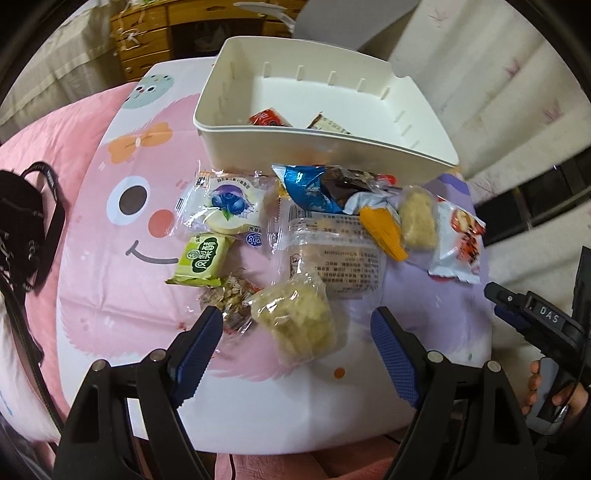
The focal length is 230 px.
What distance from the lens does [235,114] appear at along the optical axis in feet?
0.919

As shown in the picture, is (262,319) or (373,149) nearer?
(262,319)

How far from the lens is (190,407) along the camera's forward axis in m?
0.175

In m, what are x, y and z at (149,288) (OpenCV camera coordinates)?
(-0.152, 0.040, 0.202)

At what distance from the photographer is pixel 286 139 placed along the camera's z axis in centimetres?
19.1

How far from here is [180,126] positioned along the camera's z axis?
0.862 feet

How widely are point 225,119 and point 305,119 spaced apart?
0.117 m

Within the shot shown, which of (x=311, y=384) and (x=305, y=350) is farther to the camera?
(x=311, y=384)

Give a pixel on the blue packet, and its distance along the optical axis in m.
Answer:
(307, 184), 0.185 m

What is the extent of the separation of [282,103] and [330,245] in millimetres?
253

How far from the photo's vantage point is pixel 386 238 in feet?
0.591

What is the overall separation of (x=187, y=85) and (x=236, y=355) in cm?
42.6

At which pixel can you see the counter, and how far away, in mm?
(111, 288), 191 mm

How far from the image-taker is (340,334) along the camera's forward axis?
0.226m

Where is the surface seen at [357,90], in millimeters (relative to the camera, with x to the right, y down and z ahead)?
(121, -308, 348)

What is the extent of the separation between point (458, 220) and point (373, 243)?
15.3 cm

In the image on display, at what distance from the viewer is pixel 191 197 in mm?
198

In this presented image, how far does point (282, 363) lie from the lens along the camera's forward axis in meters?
0.206
